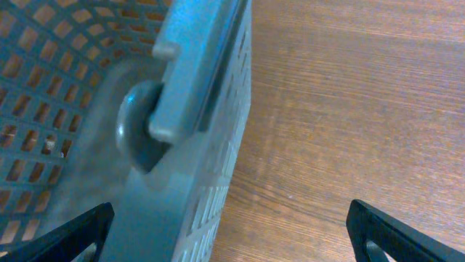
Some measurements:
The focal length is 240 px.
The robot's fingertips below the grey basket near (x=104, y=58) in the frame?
Yes.
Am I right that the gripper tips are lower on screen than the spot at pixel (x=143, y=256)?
No.
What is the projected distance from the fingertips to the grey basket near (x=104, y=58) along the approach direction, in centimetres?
29.5 centimetres.
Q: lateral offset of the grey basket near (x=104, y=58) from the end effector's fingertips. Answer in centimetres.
Left: 19.6 centimetres.
